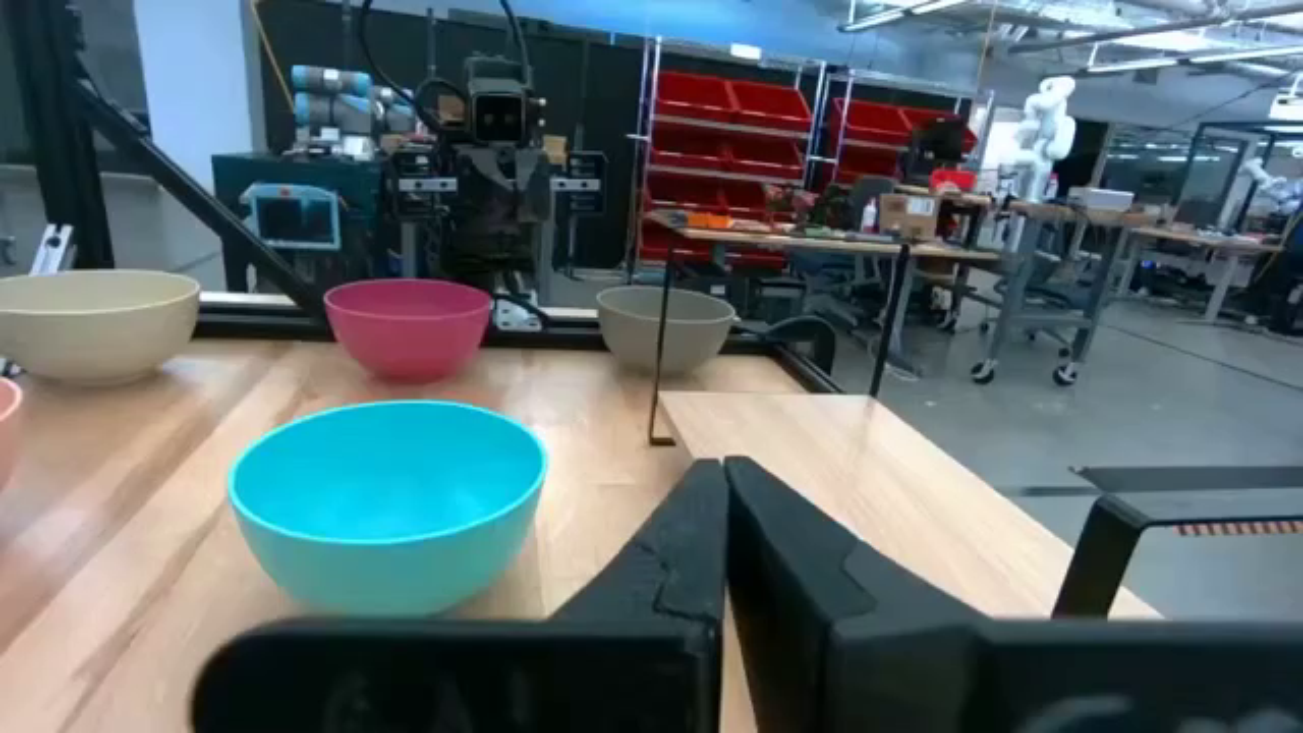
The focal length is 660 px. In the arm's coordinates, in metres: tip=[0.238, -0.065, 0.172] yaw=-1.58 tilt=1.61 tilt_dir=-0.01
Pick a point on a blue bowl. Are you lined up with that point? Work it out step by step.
Blue bowl: pixel (381, 489)
Going straight down, the gripper lands: below the image
Gap right in the image ≈ -0.153 m
Gap up in the image ≈ 0.242 m
Image right, in the arm's axes = (cos(yaw), sin(yaw)) = (cos(-1.58), sin(-1.58)) = (-0.009, -1.000)
Image up, in the arm's axes = (-sin(yaw), cos(yaw)) = (1.000, -0.009)
Move = gap right × image right + gap up × image up = -0.153 × (-0.009, -1.000) + 0.242 × (1.000, -0.009) = (0.243, 0.151) m
Target = tip + move = (0.238, -0.065) + (0.243, 0.151) = (0.481, 0.086) m
Length of the move = √(0.243² + 0.151²) = 0.286 m
Lined up (within 0.02 m)? 0.286 ≥ 0.02, so no
